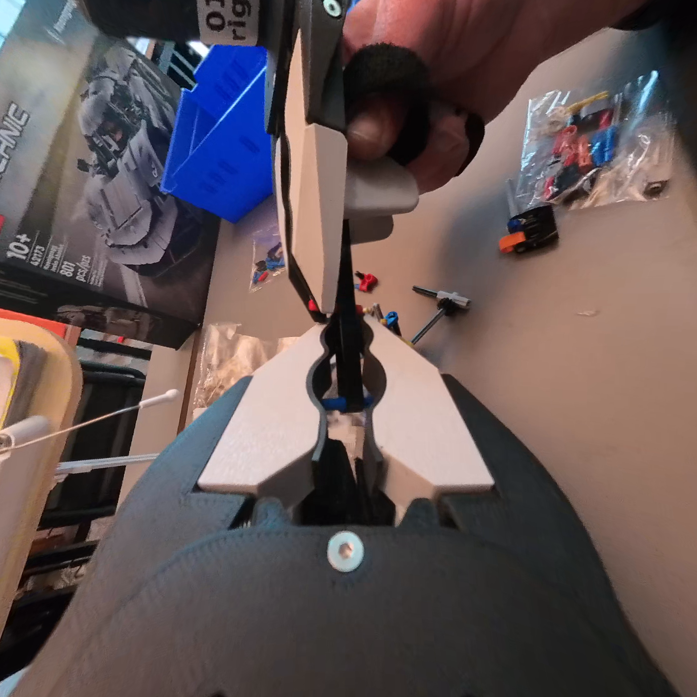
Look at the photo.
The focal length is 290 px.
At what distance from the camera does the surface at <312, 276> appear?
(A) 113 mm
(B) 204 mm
A
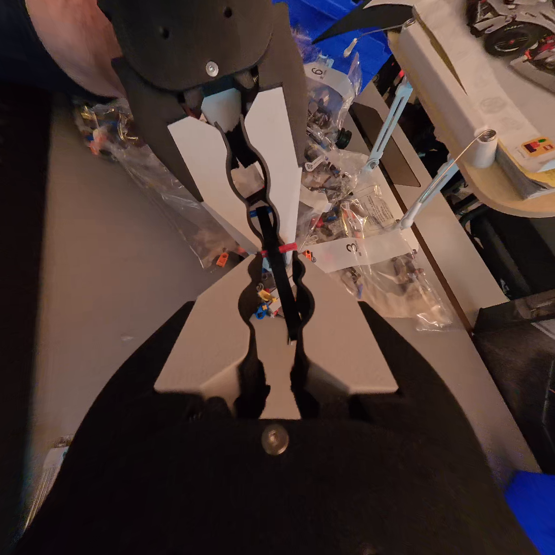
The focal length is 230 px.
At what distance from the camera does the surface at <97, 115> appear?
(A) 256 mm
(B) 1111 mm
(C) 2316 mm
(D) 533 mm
A
